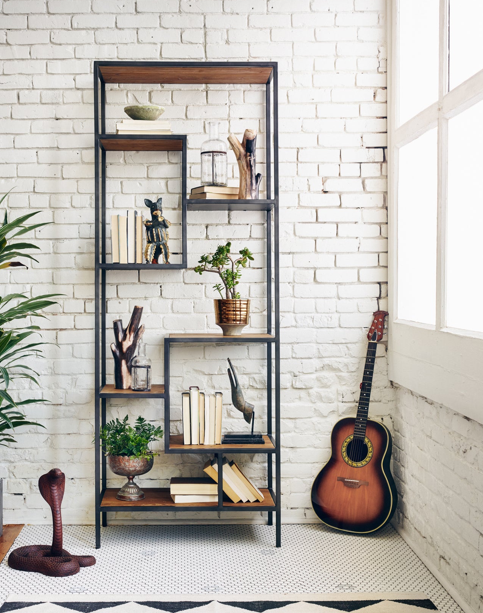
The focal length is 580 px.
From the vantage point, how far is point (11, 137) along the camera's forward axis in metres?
2.56

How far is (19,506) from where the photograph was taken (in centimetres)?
260

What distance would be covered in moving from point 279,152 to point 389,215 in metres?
0.58

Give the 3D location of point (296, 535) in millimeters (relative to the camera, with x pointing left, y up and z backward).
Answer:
(-234, -987, -2502)

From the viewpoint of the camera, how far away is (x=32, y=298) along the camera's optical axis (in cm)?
243

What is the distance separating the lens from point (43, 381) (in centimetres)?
260

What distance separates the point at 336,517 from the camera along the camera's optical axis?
8.23 ft

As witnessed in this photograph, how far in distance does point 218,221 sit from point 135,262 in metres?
0.45

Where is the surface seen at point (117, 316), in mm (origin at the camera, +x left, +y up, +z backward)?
(565, -45, -2609)

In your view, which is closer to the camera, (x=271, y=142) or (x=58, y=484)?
(x=58, y=484)

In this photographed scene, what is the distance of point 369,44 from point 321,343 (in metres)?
1.38

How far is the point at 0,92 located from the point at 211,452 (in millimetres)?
1835

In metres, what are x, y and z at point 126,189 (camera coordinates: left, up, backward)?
(0.52, 0.53, -2.59)

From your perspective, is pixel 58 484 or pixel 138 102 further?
pixel 138 102

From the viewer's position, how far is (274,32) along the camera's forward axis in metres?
2.57

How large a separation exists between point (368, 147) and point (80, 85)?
1336 millimetres

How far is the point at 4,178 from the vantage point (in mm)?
2567

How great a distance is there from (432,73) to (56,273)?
176cm

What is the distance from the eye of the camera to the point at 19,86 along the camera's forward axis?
8.36 ft

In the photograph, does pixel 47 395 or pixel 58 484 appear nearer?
pixel 58 484

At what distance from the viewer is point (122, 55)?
100 inches
